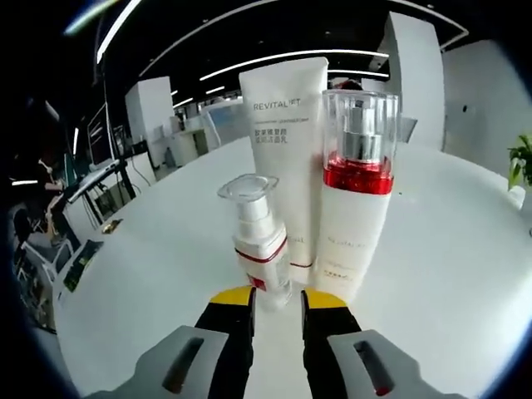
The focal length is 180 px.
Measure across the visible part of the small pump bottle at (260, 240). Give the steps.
Real size ≈ 3.1 cm
Edges: (234, 246), (286, 236)
Size in pixels = √((286 - 234)² + (246 - 236)²) = 53 px
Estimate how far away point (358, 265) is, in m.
0.10
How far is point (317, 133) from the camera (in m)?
0.09
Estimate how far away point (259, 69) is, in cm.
8.1
